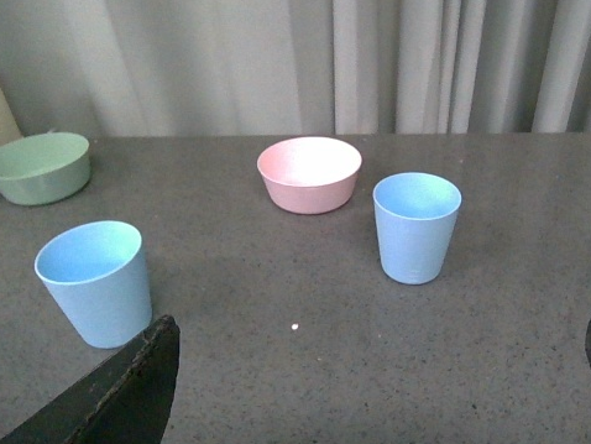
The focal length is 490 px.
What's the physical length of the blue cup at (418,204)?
10.3 cm
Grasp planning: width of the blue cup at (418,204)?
6.5 cm
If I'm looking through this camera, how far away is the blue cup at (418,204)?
47.2 cm
